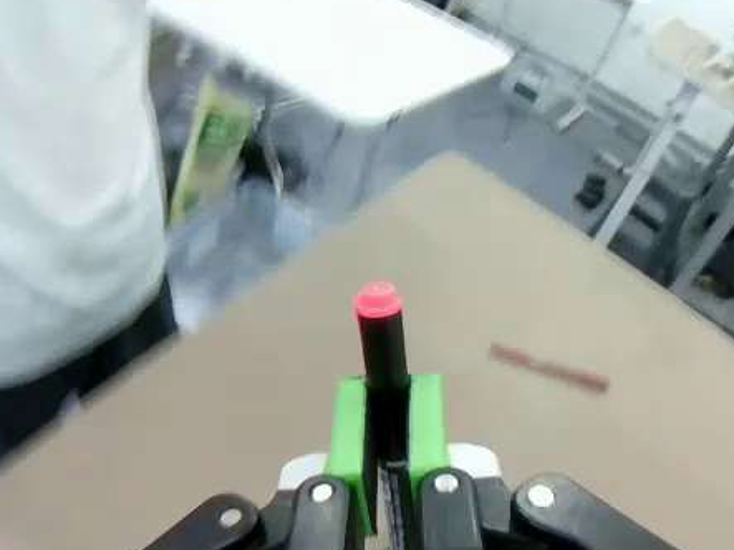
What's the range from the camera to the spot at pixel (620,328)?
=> 687 mm
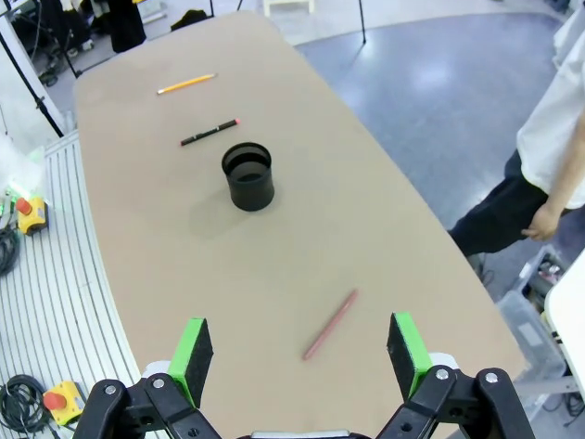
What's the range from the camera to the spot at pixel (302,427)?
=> 446 mm
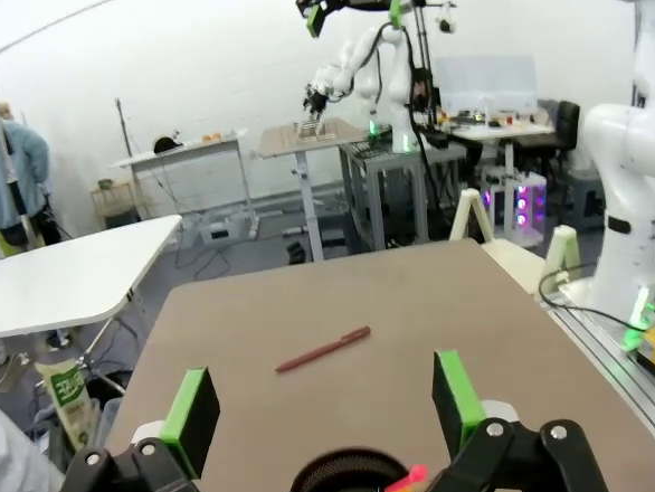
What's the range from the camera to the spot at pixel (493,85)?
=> 2135 mm
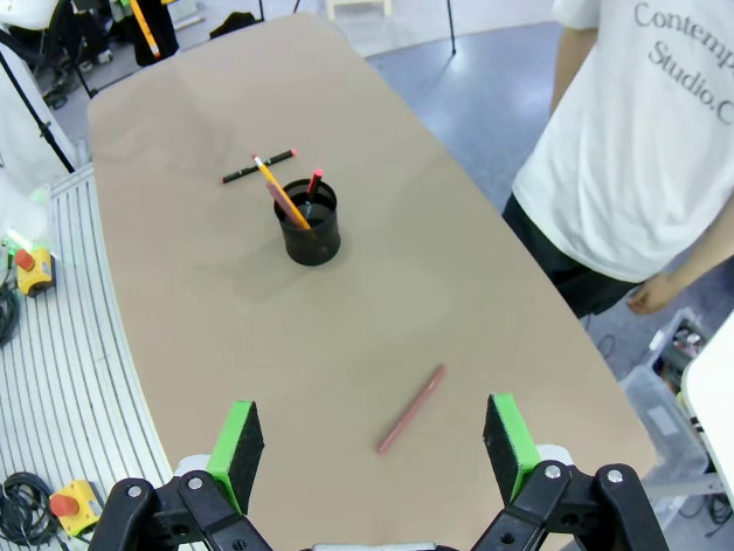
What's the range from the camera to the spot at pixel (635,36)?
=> 411 mm
